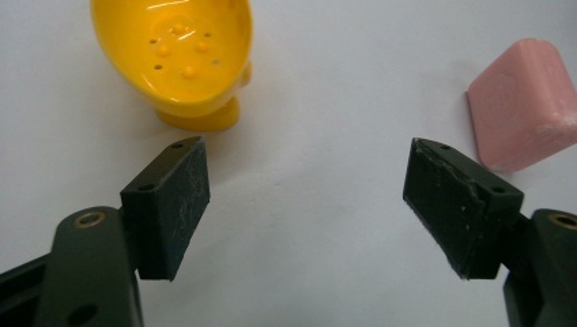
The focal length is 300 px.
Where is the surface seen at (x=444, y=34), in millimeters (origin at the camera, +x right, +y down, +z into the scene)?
(142, -118, 268)

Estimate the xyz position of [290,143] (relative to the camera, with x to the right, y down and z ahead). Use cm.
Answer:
(0.1, -1.2, 18.3)

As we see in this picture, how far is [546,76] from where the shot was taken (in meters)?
0.174

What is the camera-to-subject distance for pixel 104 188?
0.152m

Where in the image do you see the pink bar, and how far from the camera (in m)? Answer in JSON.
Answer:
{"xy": [520, 102], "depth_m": 0.176}

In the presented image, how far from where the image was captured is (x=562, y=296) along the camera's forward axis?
0.170ft

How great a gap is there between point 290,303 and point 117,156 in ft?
0.393

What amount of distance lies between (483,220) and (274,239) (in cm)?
10.1

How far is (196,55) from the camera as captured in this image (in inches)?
6.74

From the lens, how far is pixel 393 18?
0.875ft

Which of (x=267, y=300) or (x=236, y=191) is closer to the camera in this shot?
(x=267, y=300)

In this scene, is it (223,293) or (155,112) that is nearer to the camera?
(223,293)

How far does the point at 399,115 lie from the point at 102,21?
0.610 feet

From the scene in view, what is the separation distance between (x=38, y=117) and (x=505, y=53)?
11.52 inches

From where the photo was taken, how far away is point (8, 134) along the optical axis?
156 millimetres

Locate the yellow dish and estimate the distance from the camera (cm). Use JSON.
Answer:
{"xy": [184, 57], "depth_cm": 16.9}

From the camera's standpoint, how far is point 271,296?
14.0cm

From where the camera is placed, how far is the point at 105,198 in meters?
0.150

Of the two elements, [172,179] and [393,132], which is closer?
[172,179]
